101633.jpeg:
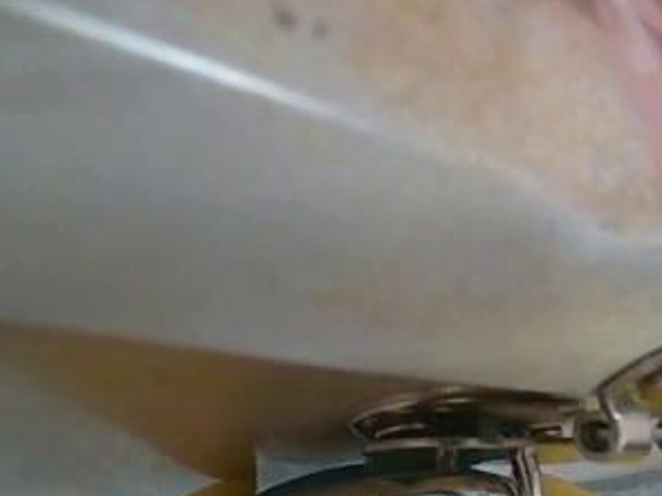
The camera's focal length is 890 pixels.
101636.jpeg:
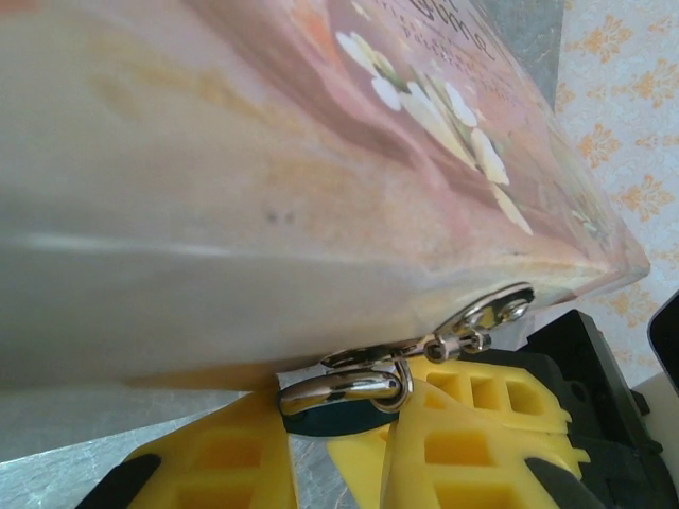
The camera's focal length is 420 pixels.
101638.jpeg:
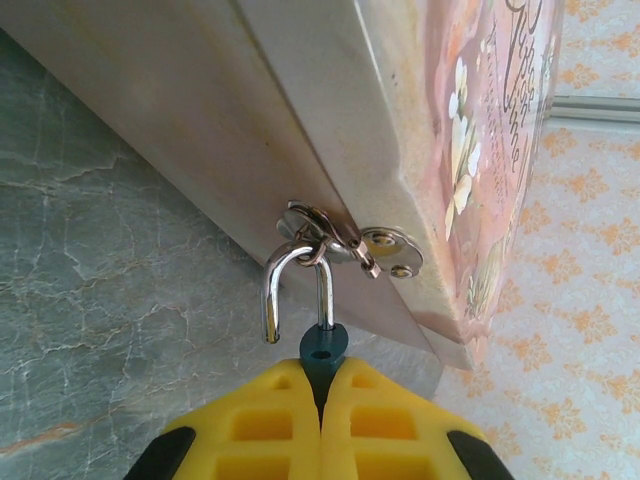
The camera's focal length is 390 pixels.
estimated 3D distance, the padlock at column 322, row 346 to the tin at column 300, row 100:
5.5 cm
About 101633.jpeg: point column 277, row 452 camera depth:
8.3 cm
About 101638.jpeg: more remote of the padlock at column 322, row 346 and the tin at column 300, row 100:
The padlock
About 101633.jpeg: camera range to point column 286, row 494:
7.5 cm
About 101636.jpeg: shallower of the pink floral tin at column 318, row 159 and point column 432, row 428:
The pink floral tin at column 318, row 159
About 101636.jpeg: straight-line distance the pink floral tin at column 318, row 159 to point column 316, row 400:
4.4 cm
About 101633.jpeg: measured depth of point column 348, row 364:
6.6 cm
